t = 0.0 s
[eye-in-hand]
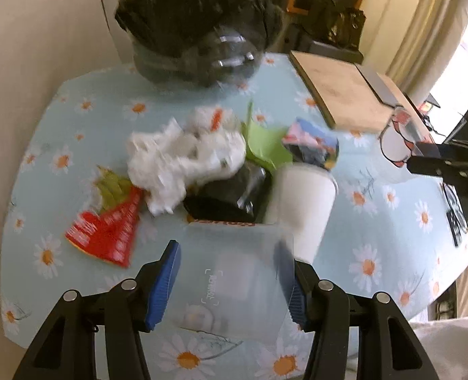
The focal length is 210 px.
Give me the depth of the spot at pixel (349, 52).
Looks like 75.6 centimeters.
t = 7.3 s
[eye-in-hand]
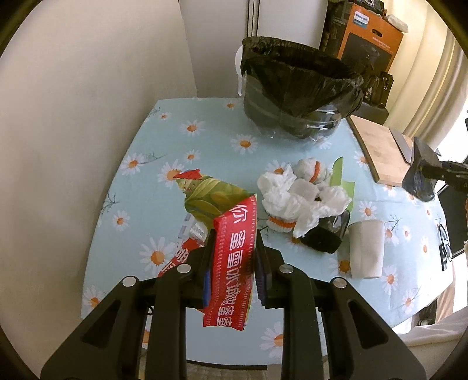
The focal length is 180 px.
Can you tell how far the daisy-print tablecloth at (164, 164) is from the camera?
That's 33.9 centimeters.
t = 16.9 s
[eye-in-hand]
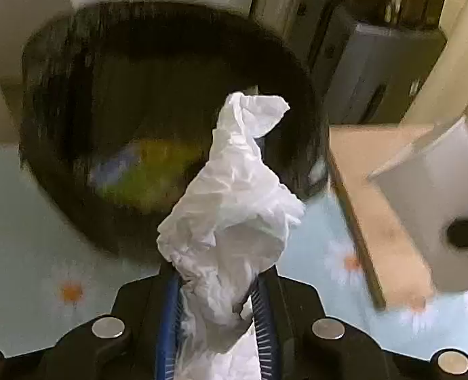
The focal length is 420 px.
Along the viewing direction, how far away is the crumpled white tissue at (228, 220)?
Approximately 10.5 centimeters.
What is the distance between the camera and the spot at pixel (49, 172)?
The spot at pixel (49, 172) sits about 25.1 centimeters away.
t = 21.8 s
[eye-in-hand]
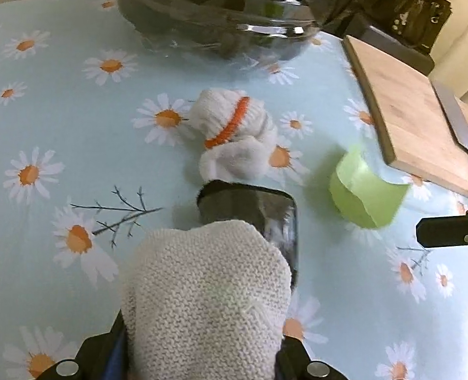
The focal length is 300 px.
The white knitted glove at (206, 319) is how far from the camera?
Looks like 8.0 centimeters.
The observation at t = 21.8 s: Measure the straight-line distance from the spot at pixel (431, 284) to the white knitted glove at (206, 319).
Straight line: 30.5 centimeters.
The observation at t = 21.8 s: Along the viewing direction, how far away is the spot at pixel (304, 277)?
The spot at pixel (304, 277) sits about 23.3 centimeters away.
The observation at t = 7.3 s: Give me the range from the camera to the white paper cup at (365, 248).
Maybe 20.4 centimeters.
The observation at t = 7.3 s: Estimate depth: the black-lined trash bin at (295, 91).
Looks like 23.7 centimeters.
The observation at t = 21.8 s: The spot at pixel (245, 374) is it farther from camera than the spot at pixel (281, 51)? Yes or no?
No.
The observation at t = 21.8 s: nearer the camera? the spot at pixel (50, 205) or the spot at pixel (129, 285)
Should be the spot at pixel (129, 285).
